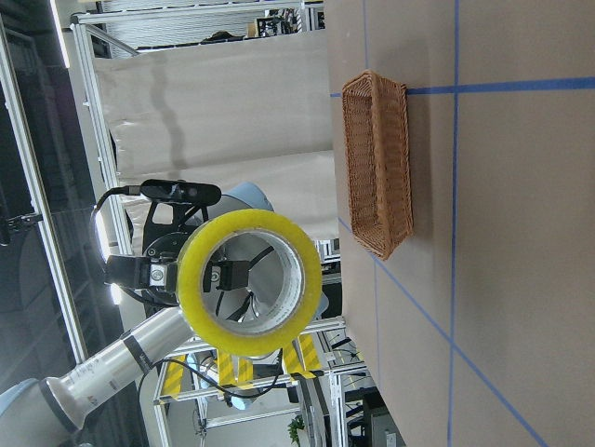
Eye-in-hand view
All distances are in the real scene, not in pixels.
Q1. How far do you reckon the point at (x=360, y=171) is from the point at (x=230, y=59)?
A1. 109.9 cm.

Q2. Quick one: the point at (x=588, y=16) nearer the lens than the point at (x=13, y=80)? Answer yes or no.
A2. Yes.

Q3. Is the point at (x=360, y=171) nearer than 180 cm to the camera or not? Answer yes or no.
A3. Yes.

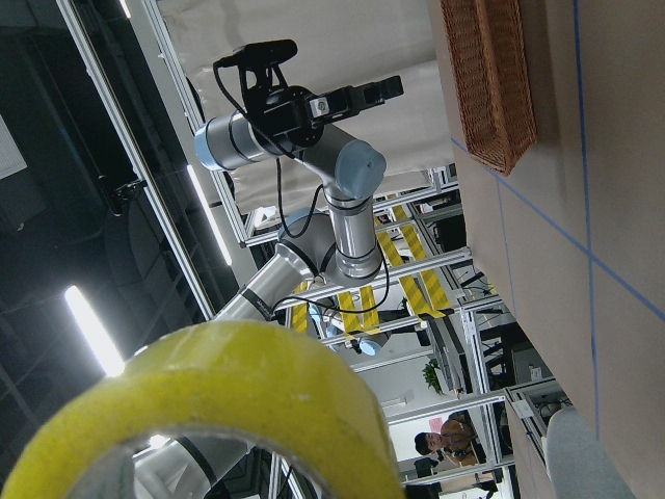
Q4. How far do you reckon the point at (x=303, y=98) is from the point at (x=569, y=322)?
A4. 63.7 cm.

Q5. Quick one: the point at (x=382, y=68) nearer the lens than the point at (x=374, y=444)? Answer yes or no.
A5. No.

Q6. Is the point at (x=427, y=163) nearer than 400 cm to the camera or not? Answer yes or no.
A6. Yes.

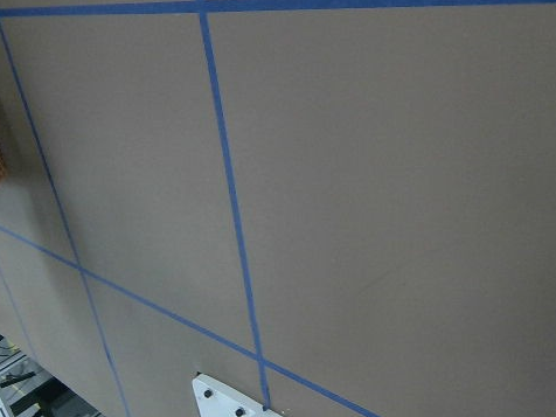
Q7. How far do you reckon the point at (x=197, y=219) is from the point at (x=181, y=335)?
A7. 22.0 cm.

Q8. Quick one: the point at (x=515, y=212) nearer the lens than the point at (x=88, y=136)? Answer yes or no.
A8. Yes.

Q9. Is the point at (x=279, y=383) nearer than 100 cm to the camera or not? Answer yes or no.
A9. Yes.

